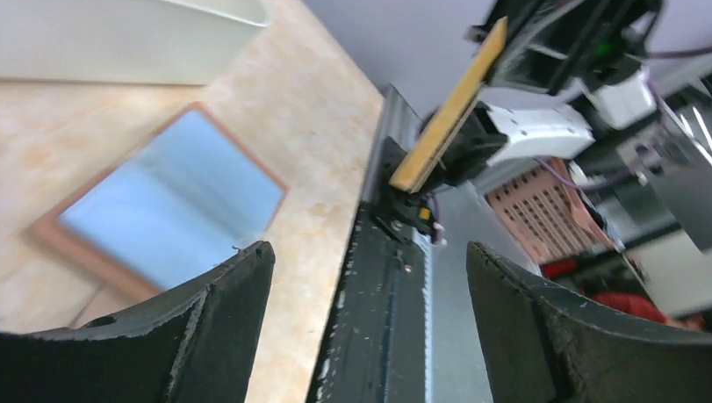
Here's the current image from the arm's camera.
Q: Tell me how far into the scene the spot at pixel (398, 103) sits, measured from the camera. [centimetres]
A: 72.9
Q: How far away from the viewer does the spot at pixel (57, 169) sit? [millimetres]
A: 206
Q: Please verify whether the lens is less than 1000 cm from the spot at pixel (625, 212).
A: Yes.
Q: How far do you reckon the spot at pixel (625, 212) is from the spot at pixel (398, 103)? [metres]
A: 4.680
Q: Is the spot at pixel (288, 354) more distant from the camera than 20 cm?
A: Yes.
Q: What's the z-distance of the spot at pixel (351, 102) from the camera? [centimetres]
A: 56.1
